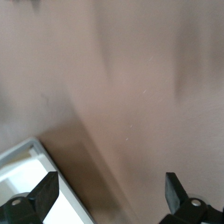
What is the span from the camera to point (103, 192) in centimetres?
36.7

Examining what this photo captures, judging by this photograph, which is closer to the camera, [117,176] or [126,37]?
[126,37]

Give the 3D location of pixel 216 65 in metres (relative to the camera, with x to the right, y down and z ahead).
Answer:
(0.109, -0.049, 0.181)

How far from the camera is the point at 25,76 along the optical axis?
346mm

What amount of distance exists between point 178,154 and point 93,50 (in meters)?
0.186

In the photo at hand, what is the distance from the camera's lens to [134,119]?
258 millimetres

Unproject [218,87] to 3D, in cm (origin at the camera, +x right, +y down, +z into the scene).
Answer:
(11.5, -2.7, 18.8)

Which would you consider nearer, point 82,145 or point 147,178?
point 147,178

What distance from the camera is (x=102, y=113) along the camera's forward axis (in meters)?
0.286

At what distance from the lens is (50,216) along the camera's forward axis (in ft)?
1.407

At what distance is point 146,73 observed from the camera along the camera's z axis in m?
0.223

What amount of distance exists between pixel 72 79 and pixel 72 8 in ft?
0.324

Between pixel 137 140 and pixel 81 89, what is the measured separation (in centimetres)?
11.9

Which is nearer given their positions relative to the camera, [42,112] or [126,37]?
[126,37]

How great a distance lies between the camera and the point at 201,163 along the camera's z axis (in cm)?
23.1

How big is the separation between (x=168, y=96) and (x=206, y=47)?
0.220ft

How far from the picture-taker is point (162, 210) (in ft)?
0.988
